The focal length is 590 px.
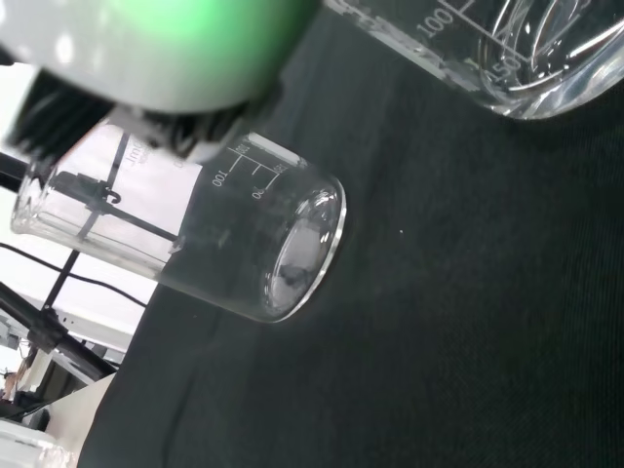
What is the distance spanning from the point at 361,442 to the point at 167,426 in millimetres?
178

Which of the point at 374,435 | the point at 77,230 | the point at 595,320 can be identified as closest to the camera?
the point at 595,320

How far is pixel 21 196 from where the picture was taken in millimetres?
178

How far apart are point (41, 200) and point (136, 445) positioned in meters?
0.196

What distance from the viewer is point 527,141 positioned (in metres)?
0.134

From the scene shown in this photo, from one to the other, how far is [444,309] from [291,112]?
0.777ft

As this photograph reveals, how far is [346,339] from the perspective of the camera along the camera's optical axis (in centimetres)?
16.9

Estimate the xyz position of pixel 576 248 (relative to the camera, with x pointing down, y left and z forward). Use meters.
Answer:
(0.002, -0.047, 0.108)

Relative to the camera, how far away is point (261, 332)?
232 mm

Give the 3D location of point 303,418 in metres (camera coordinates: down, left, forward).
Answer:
(0.053, 0.003, 0.171)

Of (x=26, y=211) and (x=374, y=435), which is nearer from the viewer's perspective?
(x=374, y=435)

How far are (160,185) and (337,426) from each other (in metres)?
0.097

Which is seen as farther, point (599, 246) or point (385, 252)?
point (385, 252)

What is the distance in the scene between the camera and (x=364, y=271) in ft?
0.584

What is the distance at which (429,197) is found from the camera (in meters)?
0.162

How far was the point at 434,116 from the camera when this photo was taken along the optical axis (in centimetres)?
18.1

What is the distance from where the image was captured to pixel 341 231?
8.10 inches
